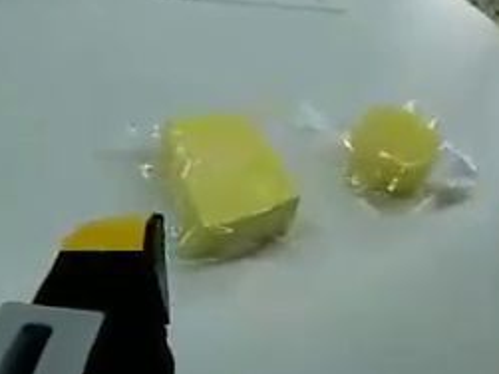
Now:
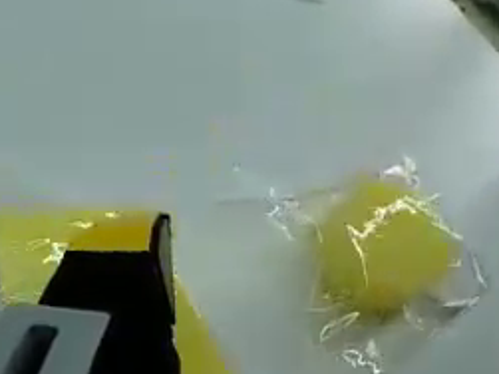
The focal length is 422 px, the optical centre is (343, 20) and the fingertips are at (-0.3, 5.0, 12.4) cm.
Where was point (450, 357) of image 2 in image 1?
[458, 226]
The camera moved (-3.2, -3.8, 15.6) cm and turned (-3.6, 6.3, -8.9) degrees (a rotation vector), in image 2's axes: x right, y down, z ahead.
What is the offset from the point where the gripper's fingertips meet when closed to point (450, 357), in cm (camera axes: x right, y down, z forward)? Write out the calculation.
Same point in image 1: (458, 226)
Lens distortion: too large to triangulate
Depth by eye ≈ 19.4 cm
Right of the camera ≈ 6.6 cm
Down from the camera ≈ 20.9 cm
From the fingertips = (right, down, depth) − fingertips = (6.6, 20.9, 19.4) − (-0.3, 5.0, 12.4) = (6.9, 15.9, 7.0) cm
Would closing now pinch that exact spot? no
